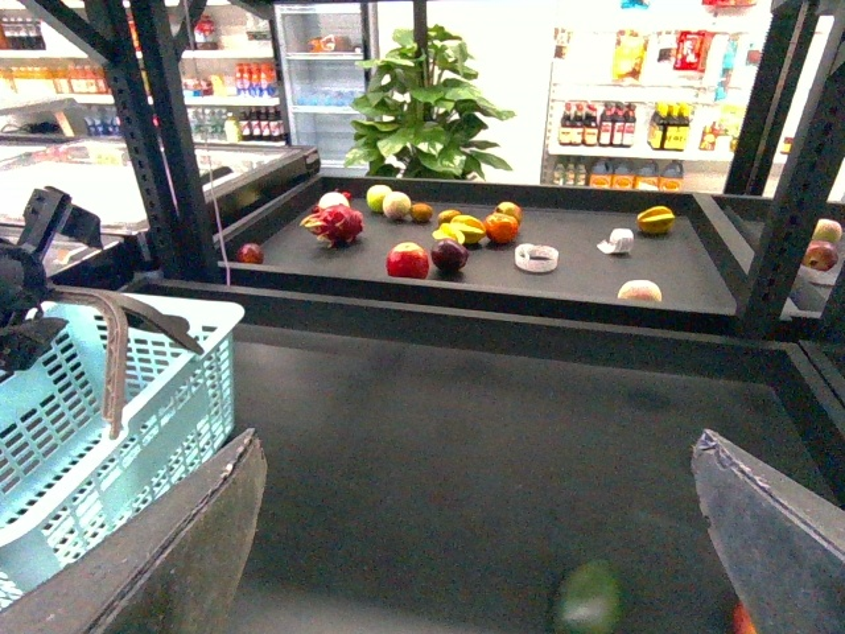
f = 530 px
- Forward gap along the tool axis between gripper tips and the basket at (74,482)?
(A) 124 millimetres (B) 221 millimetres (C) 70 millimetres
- (B) 221 millimetres
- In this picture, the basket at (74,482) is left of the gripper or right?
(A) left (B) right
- (A) left
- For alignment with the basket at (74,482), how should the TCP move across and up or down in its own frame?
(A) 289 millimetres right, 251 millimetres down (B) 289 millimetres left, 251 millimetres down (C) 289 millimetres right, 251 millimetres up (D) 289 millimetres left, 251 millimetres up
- (B) 289 millimetres left, 251 millimetres down
